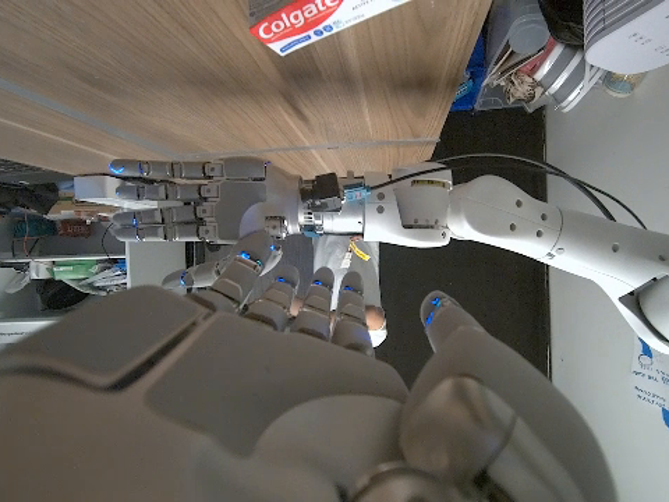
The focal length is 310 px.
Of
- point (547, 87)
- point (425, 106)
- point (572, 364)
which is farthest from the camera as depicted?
point (572, 364)

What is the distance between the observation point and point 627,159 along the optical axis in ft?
3.534

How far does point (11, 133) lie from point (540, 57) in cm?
150.9

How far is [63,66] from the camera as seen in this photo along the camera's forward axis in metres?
0.313

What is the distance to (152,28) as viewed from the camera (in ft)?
0.859

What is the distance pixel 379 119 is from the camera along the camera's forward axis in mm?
413

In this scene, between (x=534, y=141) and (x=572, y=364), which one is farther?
(x=534, y=141)

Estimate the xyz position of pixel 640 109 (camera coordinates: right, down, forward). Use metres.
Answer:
(1.122, -0.480, 1.022)

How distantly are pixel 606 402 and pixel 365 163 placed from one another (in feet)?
4.521

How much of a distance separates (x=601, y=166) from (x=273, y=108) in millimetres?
1477

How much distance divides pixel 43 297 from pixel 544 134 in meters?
2.869

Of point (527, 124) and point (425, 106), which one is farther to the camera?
point (527, 124)

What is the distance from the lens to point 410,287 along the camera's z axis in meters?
1.692

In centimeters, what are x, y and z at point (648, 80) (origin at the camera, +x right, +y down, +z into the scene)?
(112.0, -56.3, 99.2)

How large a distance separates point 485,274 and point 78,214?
2114mm

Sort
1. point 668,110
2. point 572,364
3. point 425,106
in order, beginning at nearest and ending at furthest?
point 425,106 < point 668,110 < point 572,364

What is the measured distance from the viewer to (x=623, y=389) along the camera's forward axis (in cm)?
105.6

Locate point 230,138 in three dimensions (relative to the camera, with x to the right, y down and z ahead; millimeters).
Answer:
(-152, -155, 490)

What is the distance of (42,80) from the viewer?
1.107ft

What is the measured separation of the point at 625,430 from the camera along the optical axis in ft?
3.434

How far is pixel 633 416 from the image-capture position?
100.8 centimetres

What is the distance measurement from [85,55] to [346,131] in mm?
283
